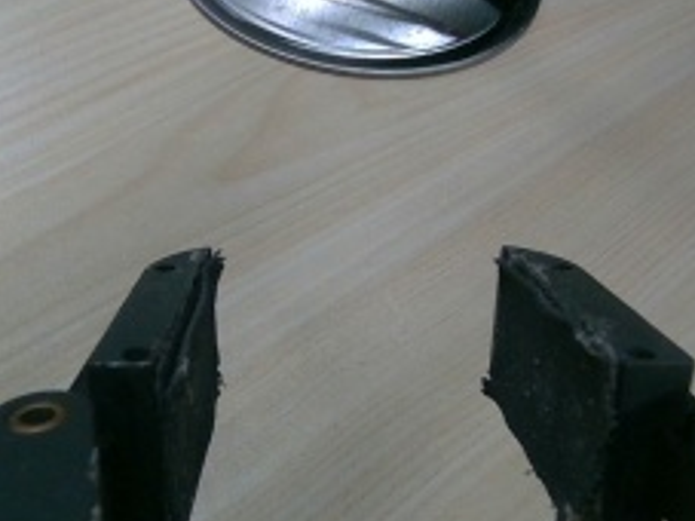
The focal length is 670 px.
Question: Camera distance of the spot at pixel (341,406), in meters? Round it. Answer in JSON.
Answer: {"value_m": 0.16}

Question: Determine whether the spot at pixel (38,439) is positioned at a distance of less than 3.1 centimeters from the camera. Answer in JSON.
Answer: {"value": false}

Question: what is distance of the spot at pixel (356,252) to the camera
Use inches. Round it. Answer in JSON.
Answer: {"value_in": 7}

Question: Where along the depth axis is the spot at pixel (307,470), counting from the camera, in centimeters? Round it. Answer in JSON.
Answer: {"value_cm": 15}

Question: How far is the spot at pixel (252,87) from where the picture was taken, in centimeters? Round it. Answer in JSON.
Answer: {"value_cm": 22}

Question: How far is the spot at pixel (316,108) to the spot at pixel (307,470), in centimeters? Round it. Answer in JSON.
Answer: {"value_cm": 12}

